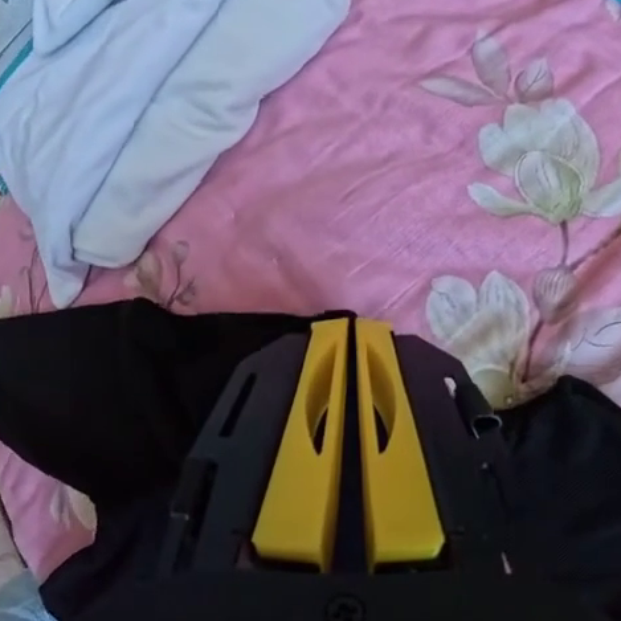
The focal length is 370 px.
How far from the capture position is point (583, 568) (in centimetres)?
12.9

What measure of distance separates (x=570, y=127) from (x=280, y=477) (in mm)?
247

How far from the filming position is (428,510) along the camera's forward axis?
0.061 metres

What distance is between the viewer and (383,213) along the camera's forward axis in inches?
8.38

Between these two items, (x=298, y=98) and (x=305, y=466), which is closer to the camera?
(x=305, y=466)

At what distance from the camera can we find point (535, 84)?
0.189 meters

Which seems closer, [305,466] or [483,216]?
[305,466]

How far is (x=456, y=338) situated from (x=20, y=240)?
43.5 centimetres

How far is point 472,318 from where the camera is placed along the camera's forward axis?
0.189 m

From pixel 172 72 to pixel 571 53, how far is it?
0.275 m

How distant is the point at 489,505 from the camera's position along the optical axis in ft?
0.193

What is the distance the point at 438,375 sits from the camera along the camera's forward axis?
0.091 m

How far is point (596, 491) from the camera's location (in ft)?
0.442

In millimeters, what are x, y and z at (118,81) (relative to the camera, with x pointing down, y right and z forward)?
(-141, -122, 190)

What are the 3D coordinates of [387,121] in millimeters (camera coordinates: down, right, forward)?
(-124, 48, 222)

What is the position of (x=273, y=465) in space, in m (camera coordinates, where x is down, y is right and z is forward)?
(0.032, -0.008, 0.073)

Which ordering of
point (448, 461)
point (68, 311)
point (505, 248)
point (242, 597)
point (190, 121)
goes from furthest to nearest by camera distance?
point (68, 311)
point (190, 121)
point (505, 248)
point (448, 461)
point (242, 597)

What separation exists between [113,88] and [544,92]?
0.274m

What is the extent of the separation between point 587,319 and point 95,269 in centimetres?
35.1

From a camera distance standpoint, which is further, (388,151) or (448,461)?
(388,151)

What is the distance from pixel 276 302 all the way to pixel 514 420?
15.1 centimetres

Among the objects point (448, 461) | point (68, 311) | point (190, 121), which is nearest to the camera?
point (448, 461)

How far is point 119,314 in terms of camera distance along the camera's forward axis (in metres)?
0.250
